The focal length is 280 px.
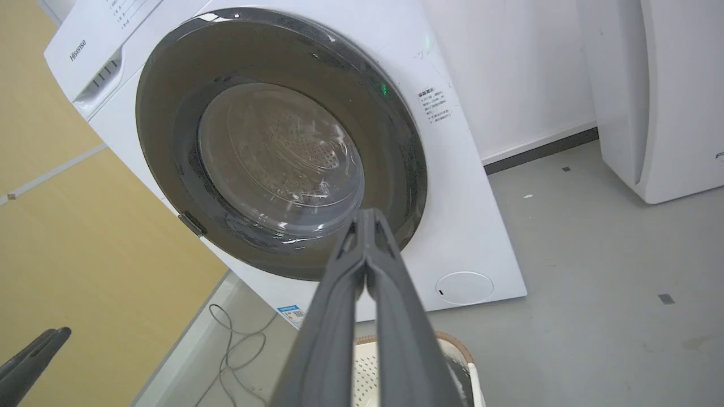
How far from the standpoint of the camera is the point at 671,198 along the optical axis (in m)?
0.565

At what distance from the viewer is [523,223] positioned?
29.36 inches

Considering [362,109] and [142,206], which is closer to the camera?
[362,109]

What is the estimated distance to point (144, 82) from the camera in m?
0.407

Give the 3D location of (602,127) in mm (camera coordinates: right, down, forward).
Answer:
(584, -176, 658)

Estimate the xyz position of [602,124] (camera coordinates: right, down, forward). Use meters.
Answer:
(0.578, -0.183, 0.652)

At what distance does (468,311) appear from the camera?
24.80 inches

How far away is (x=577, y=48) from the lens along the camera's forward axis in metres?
0.709

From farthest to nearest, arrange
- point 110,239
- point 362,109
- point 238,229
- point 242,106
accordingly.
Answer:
point 110,239
point 238,229
point 242,106
point 362,109

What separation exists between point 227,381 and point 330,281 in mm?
1023

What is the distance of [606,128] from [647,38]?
270mm

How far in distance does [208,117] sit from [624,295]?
0.809 meters

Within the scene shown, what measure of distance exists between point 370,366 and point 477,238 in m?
0.326

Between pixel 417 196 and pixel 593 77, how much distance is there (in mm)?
543

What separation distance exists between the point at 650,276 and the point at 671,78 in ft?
1.148

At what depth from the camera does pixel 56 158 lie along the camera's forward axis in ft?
2.787

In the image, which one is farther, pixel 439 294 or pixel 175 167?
pixel 439 294

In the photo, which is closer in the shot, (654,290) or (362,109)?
(362,109)

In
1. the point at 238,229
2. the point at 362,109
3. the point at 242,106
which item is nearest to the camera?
the point at 362,109

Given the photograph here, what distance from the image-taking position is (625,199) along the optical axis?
641mm

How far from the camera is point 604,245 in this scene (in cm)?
58.7

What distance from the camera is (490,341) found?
55.7 centimetres

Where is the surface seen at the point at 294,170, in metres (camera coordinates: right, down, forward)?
(-0.126, -0.057, 0.532)
